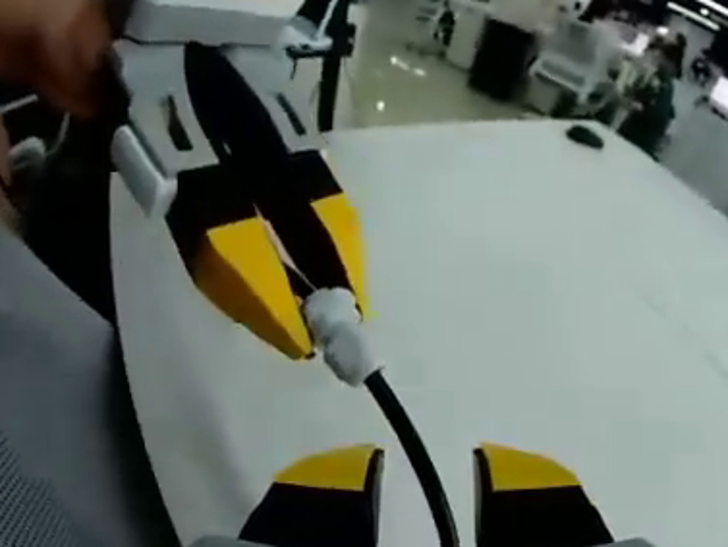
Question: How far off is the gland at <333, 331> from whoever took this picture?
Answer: approx. 0.125 meters

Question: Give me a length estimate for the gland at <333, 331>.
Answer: approx. 0.034 meters

